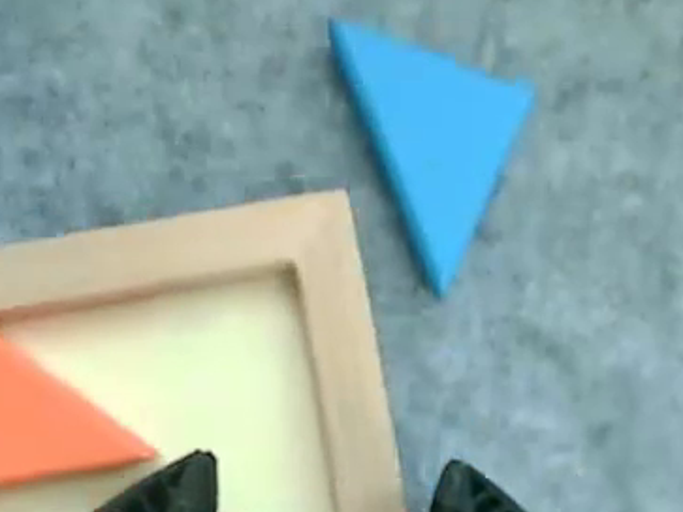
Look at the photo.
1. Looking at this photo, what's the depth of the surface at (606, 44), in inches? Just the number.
5.8
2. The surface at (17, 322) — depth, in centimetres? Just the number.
12.8
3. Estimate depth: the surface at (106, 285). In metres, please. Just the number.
0.127
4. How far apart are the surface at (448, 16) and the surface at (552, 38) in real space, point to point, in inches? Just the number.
0.7
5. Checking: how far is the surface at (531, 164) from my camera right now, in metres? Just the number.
0.142
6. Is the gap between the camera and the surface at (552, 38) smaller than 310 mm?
yes
